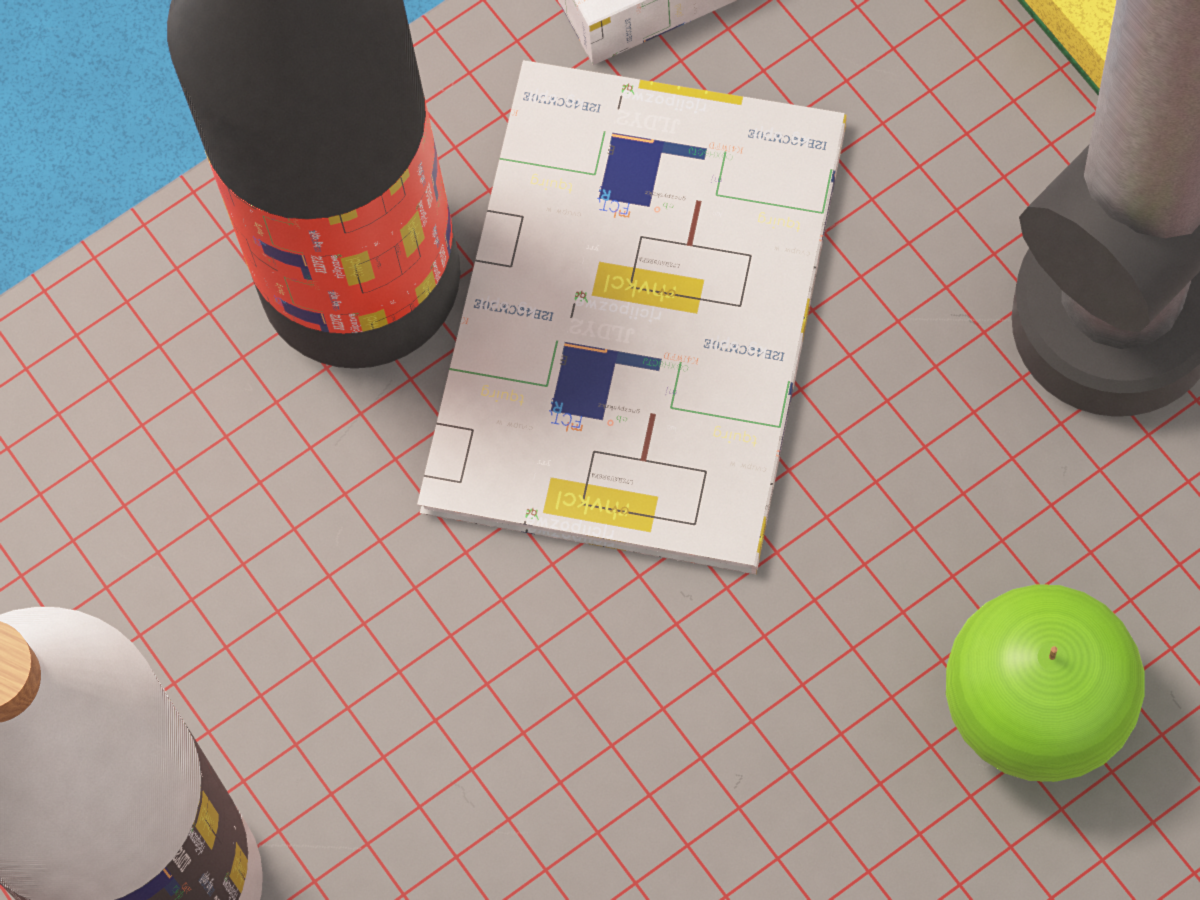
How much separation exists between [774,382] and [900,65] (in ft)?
0.540

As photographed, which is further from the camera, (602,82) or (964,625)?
(602,82)

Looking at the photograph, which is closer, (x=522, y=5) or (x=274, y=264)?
(x=274, y=264)

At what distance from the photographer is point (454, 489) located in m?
1.371

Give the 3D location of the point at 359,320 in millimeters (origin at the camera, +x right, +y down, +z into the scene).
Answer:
(-99, -54, 1356)

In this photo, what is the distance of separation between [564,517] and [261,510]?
13.0cm

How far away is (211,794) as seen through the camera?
1.206 metres

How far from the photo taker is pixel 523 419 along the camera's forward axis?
4.528 ft

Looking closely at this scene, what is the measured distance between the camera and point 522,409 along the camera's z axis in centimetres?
138.2

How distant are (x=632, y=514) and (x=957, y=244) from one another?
0.188 metres

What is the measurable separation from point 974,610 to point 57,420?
0.398 meters

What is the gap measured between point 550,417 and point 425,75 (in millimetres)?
177

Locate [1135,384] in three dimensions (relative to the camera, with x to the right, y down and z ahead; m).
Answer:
(0.221, -0.027, 1.349)

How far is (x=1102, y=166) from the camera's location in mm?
1222

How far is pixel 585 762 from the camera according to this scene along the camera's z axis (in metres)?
1.340

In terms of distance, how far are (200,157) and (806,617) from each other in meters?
0.916

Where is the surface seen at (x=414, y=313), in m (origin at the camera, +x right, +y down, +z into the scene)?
(-0.078, -0.057, 1.374)

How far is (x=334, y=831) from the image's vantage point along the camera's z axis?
1334 mm

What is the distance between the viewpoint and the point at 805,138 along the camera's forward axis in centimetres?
141.9

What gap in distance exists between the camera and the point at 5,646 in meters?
1.041

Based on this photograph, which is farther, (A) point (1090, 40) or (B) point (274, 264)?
(A) point (1090, 40)
